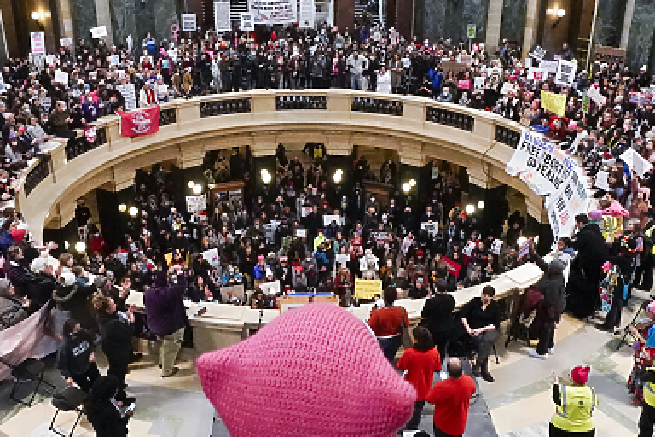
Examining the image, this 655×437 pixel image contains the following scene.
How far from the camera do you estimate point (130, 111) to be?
17054mm

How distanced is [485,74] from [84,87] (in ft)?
37.9

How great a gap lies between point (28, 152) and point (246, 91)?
22.4 feet

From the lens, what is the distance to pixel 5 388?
8344 mm

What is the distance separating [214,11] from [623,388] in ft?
68.3

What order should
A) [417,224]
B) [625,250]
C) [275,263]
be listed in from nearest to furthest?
[625,250] < [275,263] < [417,224]

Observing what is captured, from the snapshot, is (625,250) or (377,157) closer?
(625,250)

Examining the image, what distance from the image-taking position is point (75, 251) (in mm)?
12309

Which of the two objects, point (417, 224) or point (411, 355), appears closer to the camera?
point (411, 355)

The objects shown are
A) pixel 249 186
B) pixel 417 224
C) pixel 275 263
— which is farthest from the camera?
pixel 249 186

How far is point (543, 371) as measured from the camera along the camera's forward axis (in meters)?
9.05

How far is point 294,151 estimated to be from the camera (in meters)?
20.8

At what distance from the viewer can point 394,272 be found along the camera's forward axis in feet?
47.8

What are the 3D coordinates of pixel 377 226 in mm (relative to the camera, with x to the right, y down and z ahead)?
(1303, 159, 17146)

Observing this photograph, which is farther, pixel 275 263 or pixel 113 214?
pixel 113 214

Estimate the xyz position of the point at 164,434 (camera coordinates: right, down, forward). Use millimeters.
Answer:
(-1940, 2530, 7829)

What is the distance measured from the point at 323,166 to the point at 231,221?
14.9ft

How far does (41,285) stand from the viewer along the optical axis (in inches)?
345

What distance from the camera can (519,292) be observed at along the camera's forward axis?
9576 millimetres

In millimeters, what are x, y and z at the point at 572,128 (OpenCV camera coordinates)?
(5769, -2154, 15298)

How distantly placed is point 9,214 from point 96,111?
6692 millimetres

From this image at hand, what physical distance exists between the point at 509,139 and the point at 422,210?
4.10 metres

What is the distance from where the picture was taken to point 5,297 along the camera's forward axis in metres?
8.93
